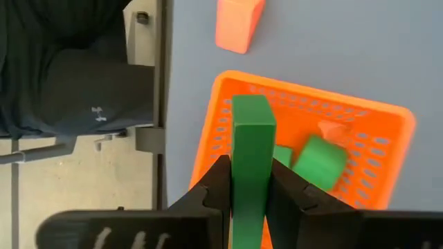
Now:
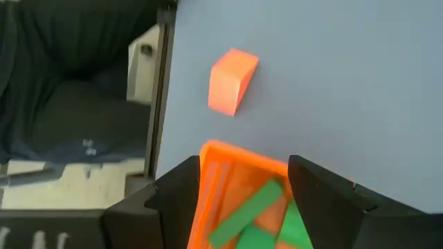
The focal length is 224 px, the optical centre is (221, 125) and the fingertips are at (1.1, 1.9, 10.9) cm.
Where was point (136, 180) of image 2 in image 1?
[145, 131]
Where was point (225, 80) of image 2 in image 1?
[235, 10]
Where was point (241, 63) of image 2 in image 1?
out of view
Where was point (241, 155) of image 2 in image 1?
[259, 84]
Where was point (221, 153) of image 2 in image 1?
[237, 84]
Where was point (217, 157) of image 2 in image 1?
[232, 90]
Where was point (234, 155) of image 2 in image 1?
[251, 84]
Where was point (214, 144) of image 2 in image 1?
[229, 74]
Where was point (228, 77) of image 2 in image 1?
[237, 4]
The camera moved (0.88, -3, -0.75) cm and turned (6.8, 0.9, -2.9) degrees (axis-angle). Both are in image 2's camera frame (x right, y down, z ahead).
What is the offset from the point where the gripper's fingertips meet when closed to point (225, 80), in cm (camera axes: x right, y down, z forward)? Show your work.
Match in image 1: (235, 10)
Lens distortion: small
Without the rotation = (235, 10) rotated by (-6.8, -0.9, 2.9) degrees = (236, 43)
Shift in y = 43 - 80 = -37 px
Pixels from centre = 43 - 125 = -82 px
Depth = (focal length * move down - pixels from centre * move ahead) / shift = (224 * (-3) - (-82) * (-0.75)) / (-37) = (-672 - 61.5) / (-37) = -733.5 / (-37) = 19.8 cm
Right of the camera = (x - centre x) * depth / focal length = (225 - 221) * 19.8 / 224 = 0.4 cm
Down from the camera = (y - centre y) * depth / focal length = (80 - 125) * 19.8 / 224 = -4.0 cm
From the fingertips = (right, down, depth) - fingertips = (0.4, -4.0, 19.8) - (1.1, 1.9, 10.9) = (-0.7, -5.9, 8.9) cm
Between the fingers? no
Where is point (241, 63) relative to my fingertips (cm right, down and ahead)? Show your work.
Match in image 1: out of view, so can't triangulate
Estimated depth: about 19.5 cm
Right of the camera = (x - centre x) * depth / focal length = (241 - 221) * 19.5 / 224 = 1.7 cm
Down from the camera = (y - centre y) * depth / focal length = (63 - 125) * 19.5 / 224 = -5.4 cm
From the fingertips = (right, down, depth) - fingertips = (1.7, -5.4, 19.5) - (1.1, 1.9, 10.9) = (0.6, -7.3, 8.6) cm
Between the fingers? no
